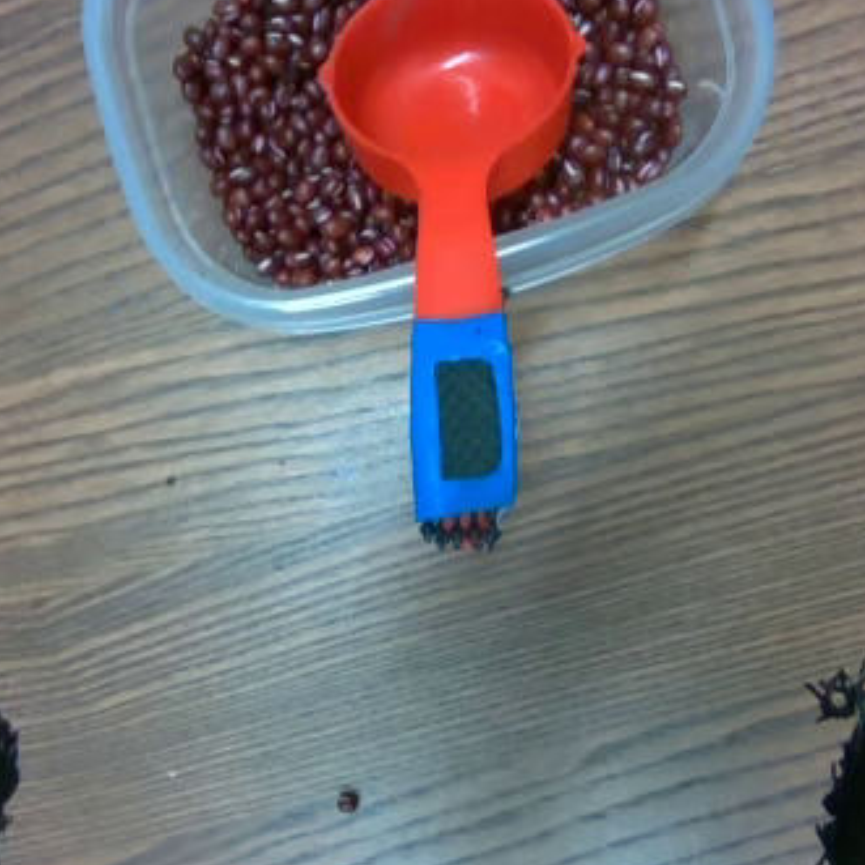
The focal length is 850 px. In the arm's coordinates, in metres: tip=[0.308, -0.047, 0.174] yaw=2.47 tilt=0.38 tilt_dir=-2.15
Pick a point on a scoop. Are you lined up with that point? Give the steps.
Scoop: at (453, 58)
Where the gripper would land: (456, 525)
Error right in the image ≈ -0.001 m
Error up in the image ≈ 0.138 m
Image right, in the arm's axes = (cos(yaw), sin(yaw)) = (cos(2.47), sin(2.47)) = (-0.783, 0.622)
Image up, in the arm's axes = (-sin(yaw), cos(yaw)) = (-0.622, -0.783)
Move = error right × image right + error up × image up = -0.001 × (-0.783, 0.622) + 0.138 × (-0.622, -0.783) = (-0.085, -0.109) m
New position = tip + move = (0.308, -0.047) + (-0.085, -0.109) = (0.223, -0.156) m
Distance to move = √((-0.085)² + (-0.109)²) = 0.138 m
Lined up (within 0.02 m)? 0.138 ≥ 0.02, so no
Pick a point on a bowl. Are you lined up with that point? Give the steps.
Bowl: at (738, 35)
Where the gripper would land: (456, 525)
Error right in the image ≈ 0.067 m
Error up in the image ≈ 0.128 m
Image right, in the arm's axes = (cos(yaw), sin(yaw)) = (cos(2.47), sin(2.47)) = (-0.783, 0.622)
Image up, in the arm's axes = (-sin(yaw), cos(yaw)) = (-0.622, -0.783)
Move = error right × image right + error up × image up = 0.067 × (-0.783, 0.622) + 0.128 × (-0.622, -0.783) = (-0.132, -0.059) m
New position = tip + move = (0.308, -0.047) + (-0.132, -0.059) = (0.176, -0.106) m
Distance to move = √((-0.132)² + (-0.059)²) = 0.145 m
Lined up (within 0.02 m)? 0.145 ≥ 0.02, so no
